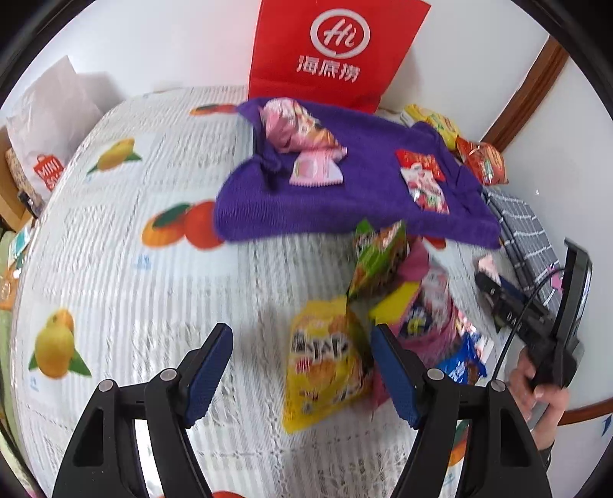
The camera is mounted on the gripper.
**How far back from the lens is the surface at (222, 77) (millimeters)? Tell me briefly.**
Looks like 324 millimeters.

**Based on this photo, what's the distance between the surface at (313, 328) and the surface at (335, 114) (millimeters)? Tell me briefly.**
Roughly 310 millimeters in a straight line.

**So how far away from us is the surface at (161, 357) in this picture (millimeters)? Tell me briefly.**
134 millimeters, roughly.

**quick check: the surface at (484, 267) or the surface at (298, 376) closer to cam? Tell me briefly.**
The surface at (298, 376) is closer to the camera.

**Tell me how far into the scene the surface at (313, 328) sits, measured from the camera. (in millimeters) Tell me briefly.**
That's 125 millimeters.

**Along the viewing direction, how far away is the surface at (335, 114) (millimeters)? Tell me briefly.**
Somewhere near 292 millimeters.

